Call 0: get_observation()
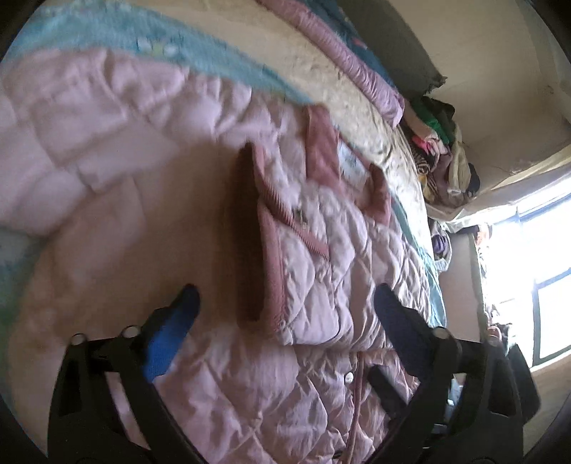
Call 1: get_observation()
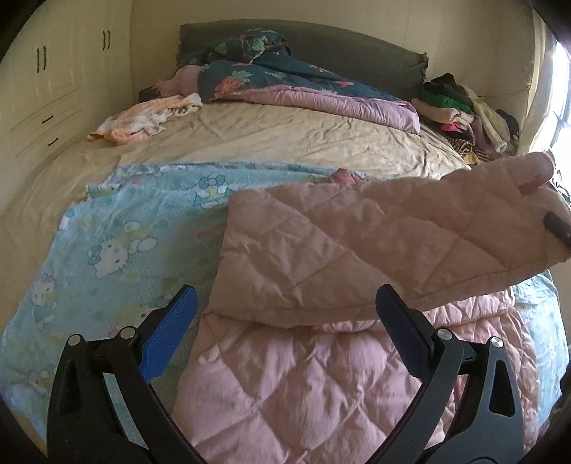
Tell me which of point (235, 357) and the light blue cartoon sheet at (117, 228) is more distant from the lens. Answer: light blue cartoon sheet at (117, 228)
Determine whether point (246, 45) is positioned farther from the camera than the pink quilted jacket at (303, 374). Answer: Yes
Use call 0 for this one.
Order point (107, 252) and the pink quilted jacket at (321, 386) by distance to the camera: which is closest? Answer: point (107, 252)
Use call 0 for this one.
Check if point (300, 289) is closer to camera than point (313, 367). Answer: Yes
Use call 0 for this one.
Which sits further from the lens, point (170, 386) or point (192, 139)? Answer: point (192, 139)
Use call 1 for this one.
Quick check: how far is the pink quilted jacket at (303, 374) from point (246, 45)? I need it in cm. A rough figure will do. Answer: 138
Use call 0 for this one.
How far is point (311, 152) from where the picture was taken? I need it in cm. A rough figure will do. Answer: 25
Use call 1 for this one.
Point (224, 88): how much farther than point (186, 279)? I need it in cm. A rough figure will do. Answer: 64
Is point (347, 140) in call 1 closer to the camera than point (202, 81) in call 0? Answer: No
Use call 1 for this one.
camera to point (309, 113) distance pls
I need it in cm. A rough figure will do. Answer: 89
